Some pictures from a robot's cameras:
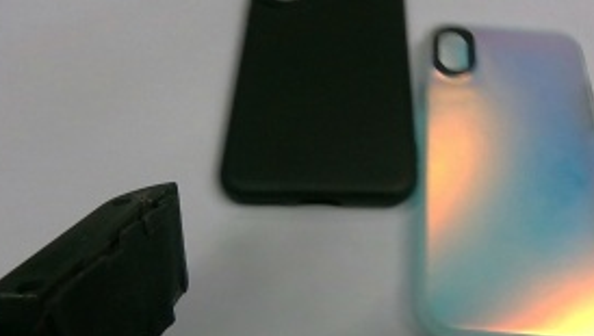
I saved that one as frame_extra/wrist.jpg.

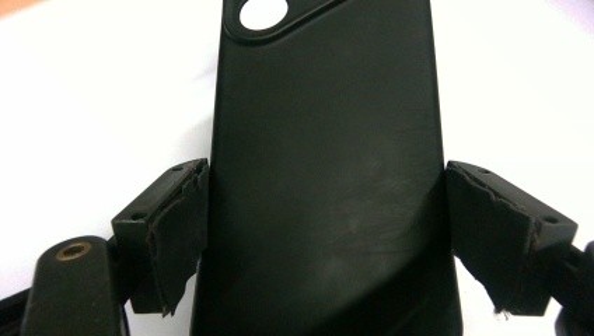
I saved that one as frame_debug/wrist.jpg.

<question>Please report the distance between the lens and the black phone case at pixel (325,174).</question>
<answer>~0.084 m</answer>
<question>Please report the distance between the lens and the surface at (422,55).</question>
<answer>~0.093 m</answer>
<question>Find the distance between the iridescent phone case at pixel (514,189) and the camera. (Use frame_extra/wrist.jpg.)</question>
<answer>~0.178 m</answer>
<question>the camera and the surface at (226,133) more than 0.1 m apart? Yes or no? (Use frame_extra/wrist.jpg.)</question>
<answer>yes</answer>
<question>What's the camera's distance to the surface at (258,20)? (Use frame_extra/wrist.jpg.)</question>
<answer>~0.224 m</answer>
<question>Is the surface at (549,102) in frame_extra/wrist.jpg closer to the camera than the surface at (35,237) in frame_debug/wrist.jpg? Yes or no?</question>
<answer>no</answer>
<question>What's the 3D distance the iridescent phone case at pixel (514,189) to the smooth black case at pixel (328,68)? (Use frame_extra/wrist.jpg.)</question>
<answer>~0.093 m</answer>
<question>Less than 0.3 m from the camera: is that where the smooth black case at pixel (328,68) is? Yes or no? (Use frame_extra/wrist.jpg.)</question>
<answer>yes</answer>
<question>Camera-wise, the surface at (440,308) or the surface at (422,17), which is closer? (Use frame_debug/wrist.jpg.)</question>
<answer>the surface at (440,308)</answer>
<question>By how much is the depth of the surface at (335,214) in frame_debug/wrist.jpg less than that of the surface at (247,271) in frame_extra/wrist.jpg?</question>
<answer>0.088 m</answer>
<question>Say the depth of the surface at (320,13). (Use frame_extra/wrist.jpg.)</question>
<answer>~0.225 m</answer>
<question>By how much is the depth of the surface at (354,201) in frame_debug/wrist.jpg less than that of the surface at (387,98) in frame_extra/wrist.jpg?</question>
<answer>0.112 m</answer>
